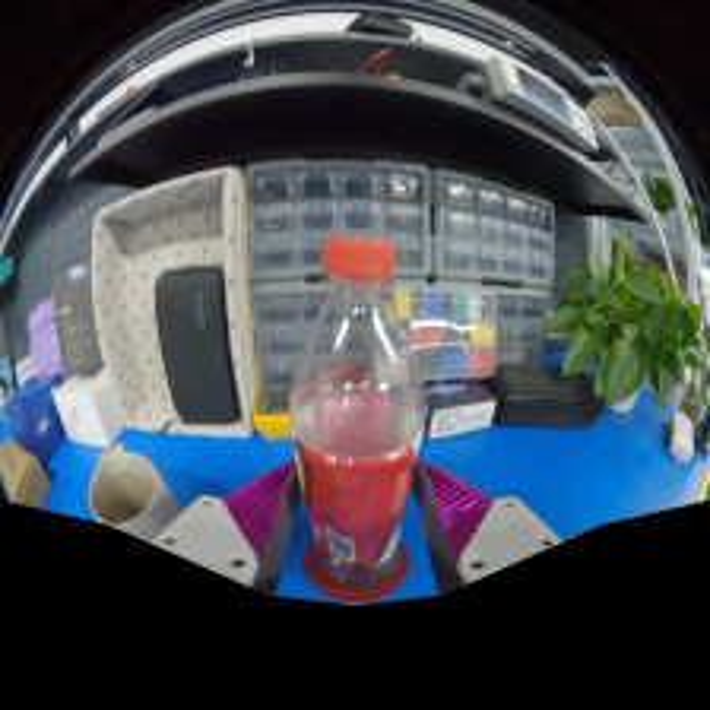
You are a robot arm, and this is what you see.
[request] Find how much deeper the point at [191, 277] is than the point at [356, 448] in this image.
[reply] approximately 18.0 centimeters
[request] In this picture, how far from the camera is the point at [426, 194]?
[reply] approximately 36.0 centimeters
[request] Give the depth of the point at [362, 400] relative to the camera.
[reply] approximately 9.3 centimeters
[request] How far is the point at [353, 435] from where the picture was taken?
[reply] approximately 9.4 centimeters
